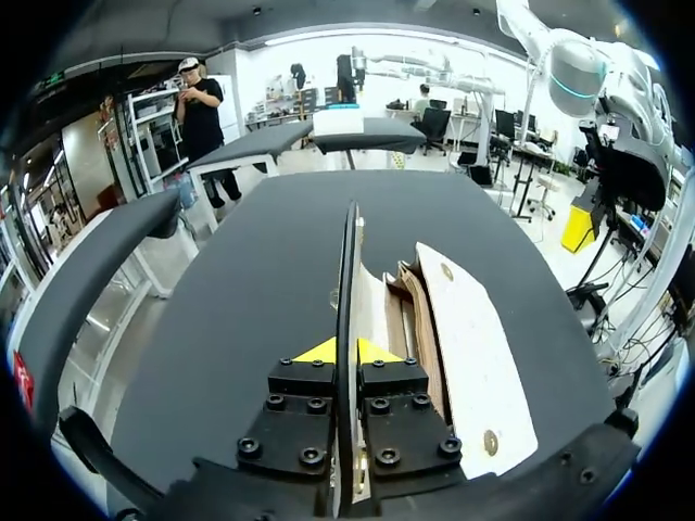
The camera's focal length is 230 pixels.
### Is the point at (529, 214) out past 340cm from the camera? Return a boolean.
false

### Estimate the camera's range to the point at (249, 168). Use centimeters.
337.8cm

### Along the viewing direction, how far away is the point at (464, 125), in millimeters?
4035mm

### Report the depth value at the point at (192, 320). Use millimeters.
281mm

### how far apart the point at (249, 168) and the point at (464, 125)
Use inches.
179.0in

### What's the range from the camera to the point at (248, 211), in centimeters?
54.0cm

